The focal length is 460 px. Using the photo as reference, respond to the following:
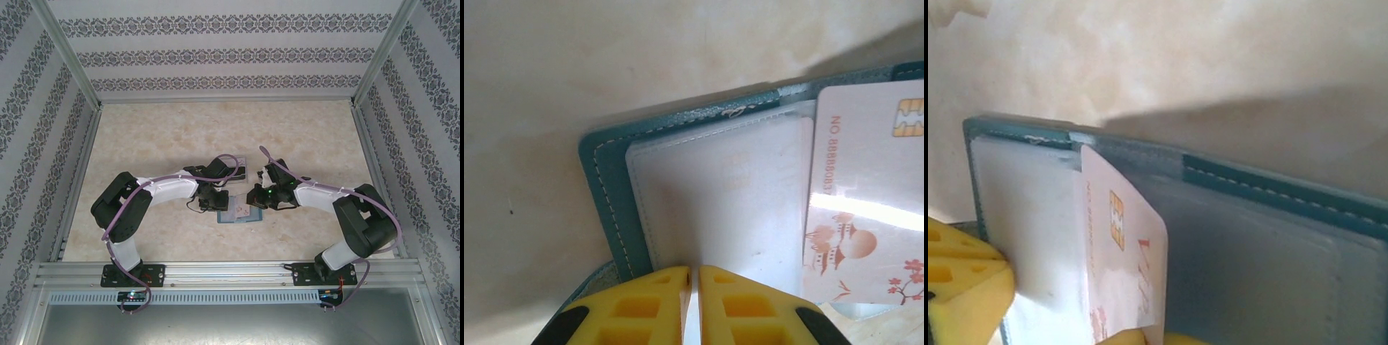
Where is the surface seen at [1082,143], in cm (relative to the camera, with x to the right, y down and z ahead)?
(-2.0, -0.8, 12.1)

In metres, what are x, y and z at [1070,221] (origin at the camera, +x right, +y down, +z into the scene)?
(-0.024, 0.014, 0.127)

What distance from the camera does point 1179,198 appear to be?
104 millimetres

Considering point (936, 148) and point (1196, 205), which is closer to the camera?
point (1196, 205)

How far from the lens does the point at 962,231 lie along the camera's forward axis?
0.577 ft

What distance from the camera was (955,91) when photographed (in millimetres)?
166

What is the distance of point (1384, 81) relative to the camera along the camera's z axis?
0.074m

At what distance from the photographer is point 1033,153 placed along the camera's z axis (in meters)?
0.131

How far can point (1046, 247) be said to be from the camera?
13.9cm

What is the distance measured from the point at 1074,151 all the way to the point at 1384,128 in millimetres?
77

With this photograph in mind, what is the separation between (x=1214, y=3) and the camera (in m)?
0.090

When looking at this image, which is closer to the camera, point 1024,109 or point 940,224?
point 1024,109

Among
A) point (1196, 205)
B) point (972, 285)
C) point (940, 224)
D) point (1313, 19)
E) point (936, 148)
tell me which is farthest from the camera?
point (936, 148)

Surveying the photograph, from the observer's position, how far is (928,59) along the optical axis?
173mm

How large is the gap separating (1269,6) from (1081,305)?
0.316 feet

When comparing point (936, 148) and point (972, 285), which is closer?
point (972, 285)

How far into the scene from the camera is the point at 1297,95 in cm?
8.4

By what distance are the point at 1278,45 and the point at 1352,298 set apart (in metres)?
0.049

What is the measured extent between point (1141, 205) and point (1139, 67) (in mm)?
36

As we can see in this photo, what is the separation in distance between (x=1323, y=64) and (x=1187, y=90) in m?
0.030

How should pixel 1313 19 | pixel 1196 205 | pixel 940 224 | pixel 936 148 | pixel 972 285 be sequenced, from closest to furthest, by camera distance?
1. pixel 1313 19
2. pixel 1196 205
3. pixel 972 285
4. pixel 940 224
5. pixel 936 148

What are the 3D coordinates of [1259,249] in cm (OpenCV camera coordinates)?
(2.1, 1.6, 9.5)

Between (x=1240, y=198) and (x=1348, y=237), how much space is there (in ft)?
0.073
